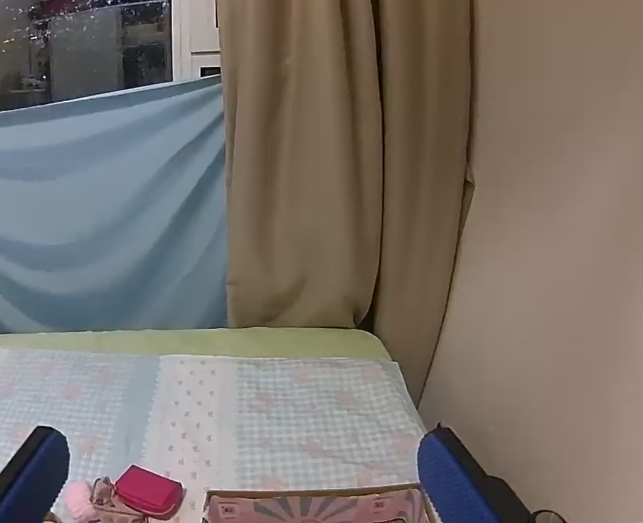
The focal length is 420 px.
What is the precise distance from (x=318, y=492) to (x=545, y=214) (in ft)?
1.904

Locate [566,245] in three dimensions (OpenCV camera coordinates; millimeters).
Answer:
(408, -38, 606)

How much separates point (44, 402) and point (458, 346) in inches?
37.43

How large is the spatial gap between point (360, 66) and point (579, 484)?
83.7 cm

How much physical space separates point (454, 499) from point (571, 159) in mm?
648

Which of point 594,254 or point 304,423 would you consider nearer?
point 594,254

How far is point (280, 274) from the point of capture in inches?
39.69

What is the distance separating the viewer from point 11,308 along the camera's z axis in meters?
1.063

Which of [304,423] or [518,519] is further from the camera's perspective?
[304,423]

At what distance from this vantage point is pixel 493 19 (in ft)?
2.267

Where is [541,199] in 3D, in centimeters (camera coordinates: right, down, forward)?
(39.4, -11.8, 66.7)

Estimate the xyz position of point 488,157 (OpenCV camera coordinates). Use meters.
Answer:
(0.360, -0.224, 0.824)

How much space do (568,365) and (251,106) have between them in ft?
2.622

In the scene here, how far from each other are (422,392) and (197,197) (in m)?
0.831

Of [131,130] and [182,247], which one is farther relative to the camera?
[182,247]

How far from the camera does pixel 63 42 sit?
87.5 cm

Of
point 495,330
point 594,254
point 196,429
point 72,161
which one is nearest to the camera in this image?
point 594,254

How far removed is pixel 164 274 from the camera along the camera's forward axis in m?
1.136

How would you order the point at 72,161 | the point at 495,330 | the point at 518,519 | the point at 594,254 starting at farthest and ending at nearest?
the point at 72,161
the point at 495,330
the point at 594,254
the point at 518,519

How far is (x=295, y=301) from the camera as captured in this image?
104.3 cm

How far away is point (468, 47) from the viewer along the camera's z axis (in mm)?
753

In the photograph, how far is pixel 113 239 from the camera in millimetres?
1066

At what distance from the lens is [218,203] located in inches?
42.87
